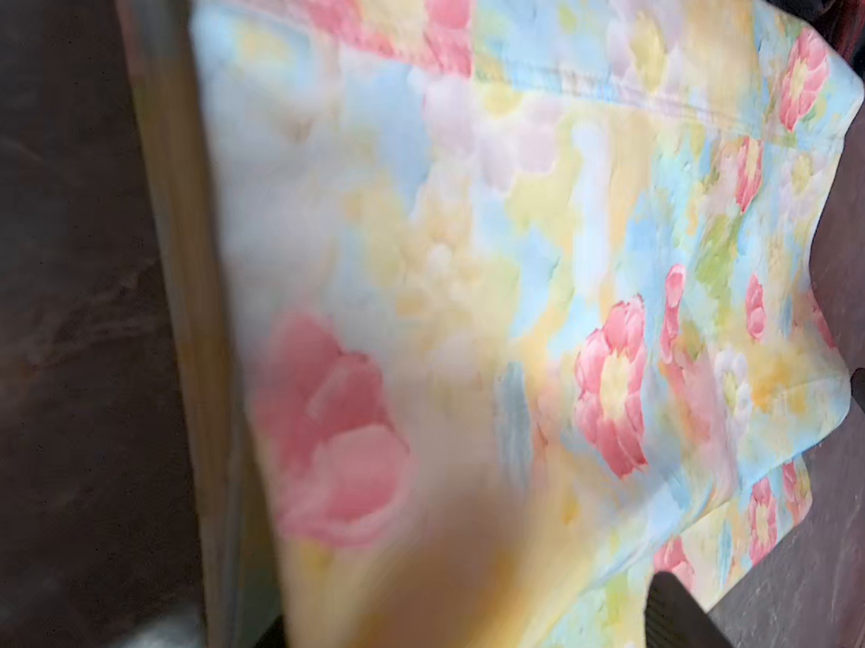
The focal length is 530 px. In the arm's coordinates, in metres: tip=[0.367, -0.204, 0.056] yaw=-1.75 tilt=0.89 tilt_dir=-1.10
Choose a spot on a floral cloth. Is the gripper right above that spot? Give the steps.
Floral cloth: at (525, 136)
Spot straight below the gripper: (350, 534)
Gap right in the image ≈ 0.017 m
Gap up in the image ≈ 0.084 m
Image right, in the arm's axes = (cos(yaw), sin(yaw)) = (cos(-1.75), sin(-1.75)) = (-0.178, -0.984)
Image up, in the arm's axes = (-sin(yaw), cos(yaw)) = (0.984, -0.178)
Move = gap right × image right + gap up × image up = 0.017 × (-0.178, -0.984) + 0.084 × (0.984, -0.178) = (0.080, -0.032) m
New position = tip + move = (0.367, -0.204) + (0.080, -0.032) = (0.447, -0.236) m
Length of the move = √(0.080² + (-0.032)²) = 0.086 m
Lined up (within 0.02 m)? 0.086 ≥ 0.02, so no
